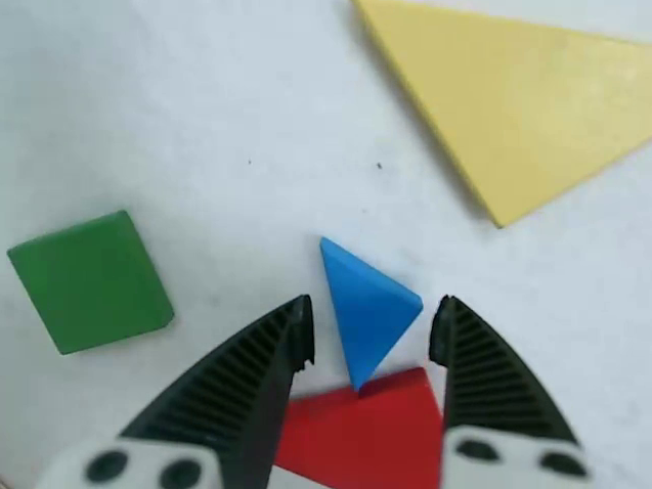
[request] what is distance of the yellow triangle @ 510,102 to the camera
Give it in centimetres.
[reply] Around 11.2 cm
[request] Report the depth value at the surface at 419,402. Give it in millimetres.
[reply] Around 138 mm
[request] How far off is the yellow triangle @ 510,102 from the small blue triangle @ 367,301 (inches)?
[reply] Around 2.4 in
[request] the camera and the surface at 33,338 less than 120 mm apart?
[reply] No
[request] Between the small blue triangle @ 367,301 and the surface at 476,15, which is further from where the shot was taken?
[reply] The small blue triangle @ 367,301
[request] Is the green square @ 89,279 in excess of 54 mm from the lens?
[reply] Yes
